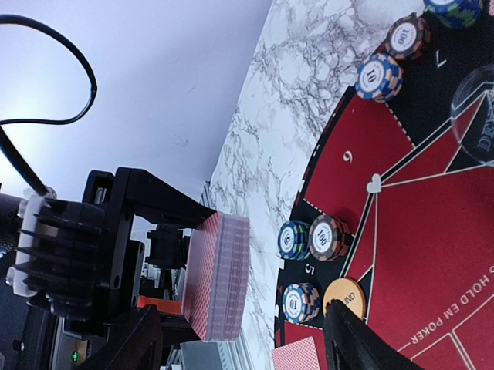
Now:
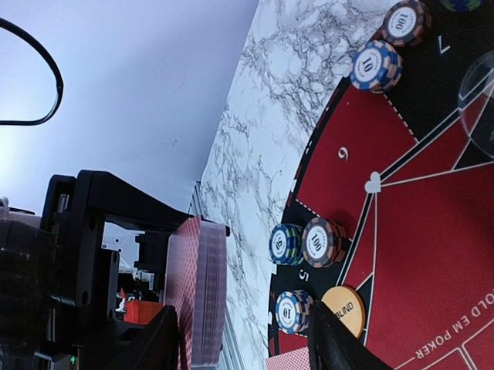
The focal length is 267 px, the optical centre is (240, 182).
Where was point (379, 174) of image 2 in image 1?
[380, 176]
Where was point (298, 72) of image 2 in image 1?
[307, 79]
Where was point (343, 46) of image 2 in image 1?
[349, 57]
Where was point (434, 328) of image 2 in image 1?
[427, 315]
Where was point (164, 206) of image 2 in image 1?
[189, 199]
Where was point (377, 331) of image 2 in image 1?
[376, 319]
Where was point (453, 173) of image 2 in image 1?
[445, 176]
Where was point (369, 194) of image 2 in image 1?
[370, 194]
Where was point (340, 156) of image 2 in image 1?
[345, 159]
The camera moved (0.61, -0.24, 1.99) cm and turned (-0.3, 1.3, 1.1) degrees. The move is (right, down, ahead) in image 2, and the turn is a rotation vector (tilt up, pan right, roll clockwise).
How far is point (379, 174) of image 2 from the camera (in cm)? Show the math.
Match in image 1: (380, 176)
Lens distortion: too large to triangulate
Depth ≈ 17.2 cm
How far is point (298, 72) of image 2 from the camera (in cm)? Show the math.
Match in image 1: (307, 79)
Lens distortion: too large to triangulate
Depth ≈ 29.6 cm
